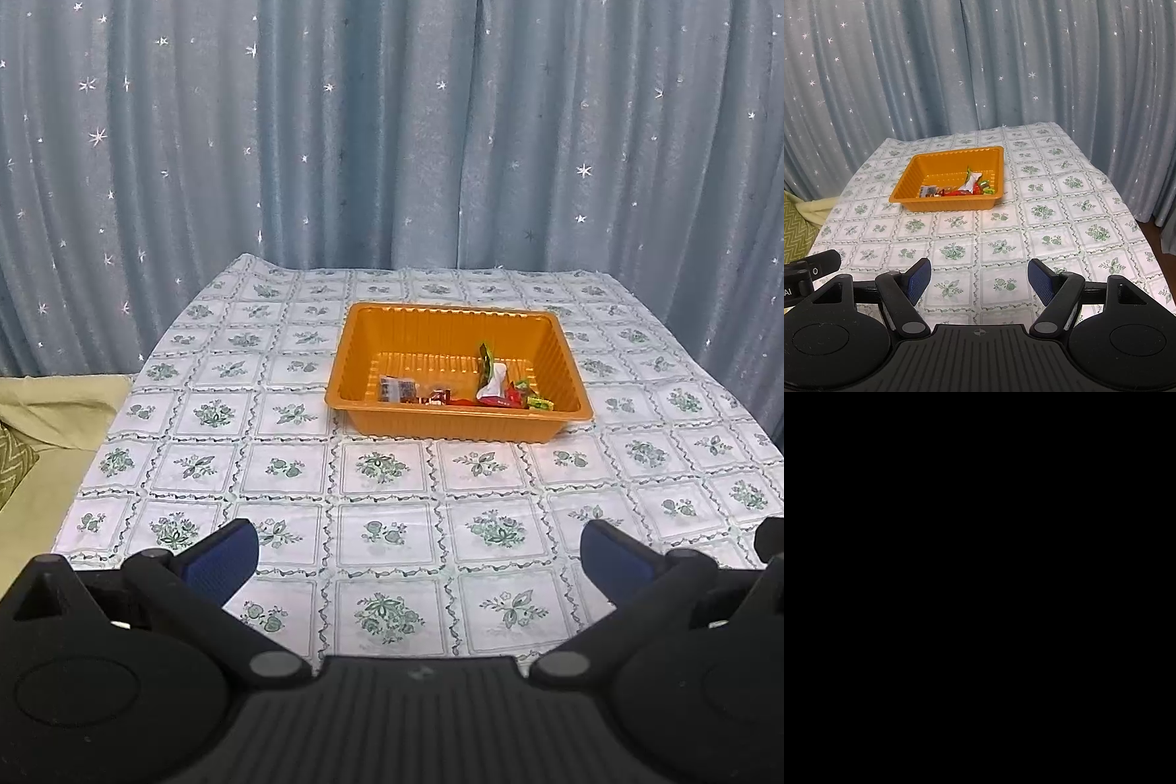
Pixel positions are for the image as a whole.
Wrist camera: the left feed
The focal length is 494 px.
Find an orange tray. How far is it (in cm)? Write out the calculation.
Position in the image: (361, 357)
Edge pixels: (331, 367), (580, 378)
Size in pixels = √((580 - 331)² + (378 - 367)²) = 249 px
True size ≈ 27.6 cm
Depth = focal length · true size / size in pixels = 494 · 27.6 / 249 = 54.8 cm
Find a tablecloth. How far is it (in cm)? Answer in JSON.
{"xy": [407, 508], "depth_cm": 45.9}
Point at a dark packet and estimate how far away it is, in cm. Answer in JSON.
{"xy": [398, 387], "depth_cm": 56.9}
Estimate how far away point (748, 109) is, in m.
0.737
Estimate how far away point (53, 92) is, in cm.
62.0
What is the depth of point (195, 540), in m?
0.411
